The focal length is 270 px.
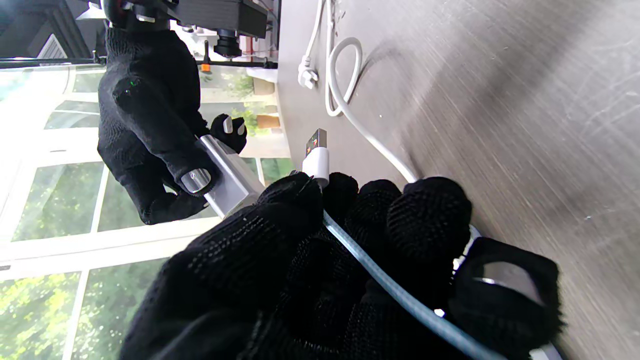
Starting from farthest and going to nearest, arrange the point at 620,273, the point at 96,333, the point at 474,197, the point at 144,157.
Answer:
the point at 96,333, the point at 144,157, the point at 474,197, the point at 620,273

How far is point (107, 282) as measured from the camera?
51.0 cm

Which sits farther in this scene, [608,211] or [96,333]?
[96,333]

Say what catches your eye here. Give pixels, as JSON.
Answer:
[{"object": "USB plug", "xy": [315, 155]}]

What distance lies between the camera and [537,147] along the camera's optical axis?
123mm

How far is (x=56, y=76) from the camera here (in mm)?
746

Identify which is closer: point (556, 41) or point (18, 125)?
point (556, 41)

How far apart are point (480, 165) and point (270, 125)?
71.2 cm

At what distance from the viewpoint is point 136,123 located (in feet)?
0.516

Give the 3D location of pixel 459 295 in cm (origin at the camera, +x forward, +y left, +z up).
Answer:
(6.3, -3.4, -2.4)

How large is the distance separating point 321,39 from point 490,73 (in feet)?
1.005

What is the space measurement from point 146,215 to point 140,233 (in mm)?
440

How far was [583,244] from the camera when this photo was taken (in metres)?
0.108

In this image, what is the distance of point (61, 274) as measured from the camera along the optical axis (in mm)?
501

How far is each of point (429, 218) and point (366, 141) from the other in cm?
22.9

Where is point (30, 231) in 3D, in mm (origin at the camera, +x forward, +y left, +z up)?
(522, 547, -78)

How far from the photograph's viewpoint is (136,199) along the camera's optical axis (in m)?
0.199

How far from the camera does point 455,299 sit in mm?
63
